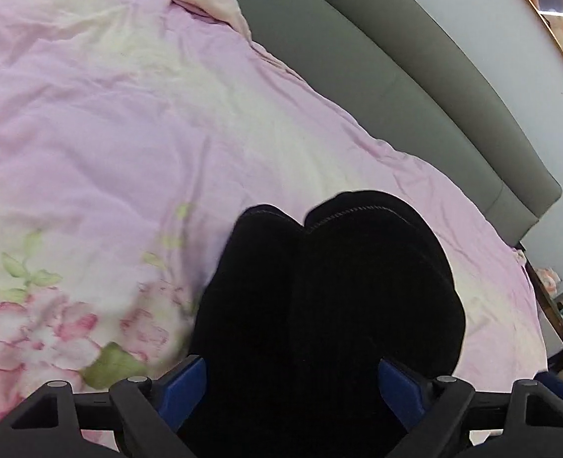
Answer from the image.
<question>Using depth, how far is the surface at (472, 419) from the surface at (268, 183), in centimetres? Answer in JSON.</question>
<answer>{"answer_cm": 39.9}</answer>
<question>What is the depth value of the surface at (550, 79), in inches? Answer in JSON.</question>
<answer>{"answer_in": 47.7}</answer>
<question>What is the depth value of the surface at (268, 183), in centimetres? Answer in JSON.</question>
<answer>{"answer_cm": 45.6}</answer>
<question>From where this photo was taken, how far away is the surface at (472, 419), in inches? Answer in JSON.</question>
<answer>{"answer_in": 3.0}</answer>
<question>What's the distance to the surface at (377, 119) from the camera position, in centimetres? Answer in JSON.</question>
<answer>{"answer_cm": 113.8}</answer>
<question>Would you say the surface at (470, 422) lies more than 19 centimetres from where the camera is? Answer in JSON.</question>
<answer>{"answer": false}</answer>
